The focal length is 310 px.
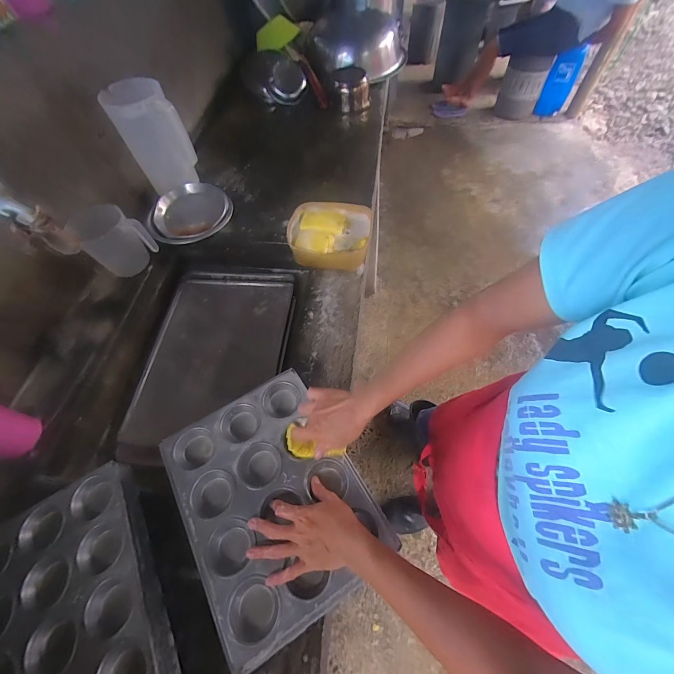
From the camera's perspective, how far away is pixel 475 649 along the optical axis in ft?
0.92

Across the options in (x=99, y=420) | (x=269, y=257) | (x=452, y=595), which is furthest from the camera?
(x=269, y=257)

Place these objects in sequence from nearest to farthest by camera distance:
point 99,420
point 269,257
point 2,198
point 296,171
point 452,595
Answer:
point 452,595 → point 2,198 → point 99,420 → point 269,257 → point 296,171

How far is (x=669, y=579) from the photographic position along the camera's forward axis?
0.520 ft

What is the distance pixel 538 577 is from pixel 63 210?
1.02 meters

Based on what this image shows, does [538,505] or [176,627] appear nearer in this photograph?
[538,505]

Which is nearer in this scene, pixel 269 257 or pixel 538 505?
pixel 538 505

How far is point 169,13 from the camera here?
103.1cm

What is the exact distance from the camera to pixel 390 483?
1.20m

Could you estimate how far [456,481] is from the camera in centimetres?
42.3

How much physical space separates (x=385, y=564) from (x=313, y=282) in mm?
575

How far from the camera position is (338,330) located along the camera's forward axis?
683 mm

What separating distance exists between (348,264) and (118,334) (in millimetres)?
581

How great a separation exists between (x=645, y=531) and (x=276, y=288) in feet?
2.64

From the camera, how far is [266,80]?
1.20 metres

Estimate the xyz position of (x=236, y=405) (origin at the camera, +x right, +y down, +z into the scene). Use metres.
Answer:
(-0.175, 0.118, 0.534)

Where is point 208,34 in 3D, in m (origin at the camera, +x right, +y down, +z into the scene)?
(-0.478, -1.128, 1.146)

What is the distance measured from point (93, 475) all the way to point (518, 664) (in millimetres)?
611

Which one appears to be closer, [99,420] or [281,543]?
[281,543]

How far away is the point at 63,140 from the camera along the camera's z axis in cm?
69.9

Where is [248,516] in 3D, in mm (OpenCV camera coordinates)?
(-130, 264, 452)

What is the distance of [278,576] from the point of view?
0.41 metres

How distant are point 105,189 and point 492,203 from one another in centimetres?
200.7
